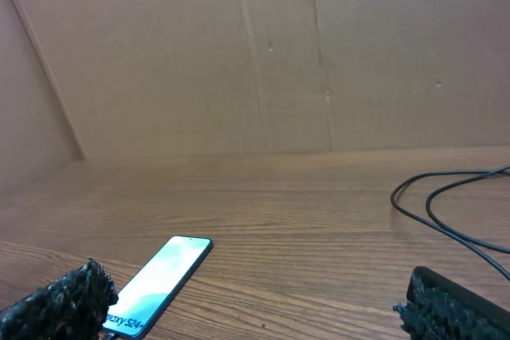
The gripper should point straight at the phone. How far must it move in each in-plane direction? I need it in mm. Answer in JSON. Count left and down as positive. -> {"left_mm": 136, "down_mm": 216}
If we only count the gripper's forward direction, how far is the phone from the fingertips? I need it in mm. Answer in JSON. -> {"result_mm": 192}
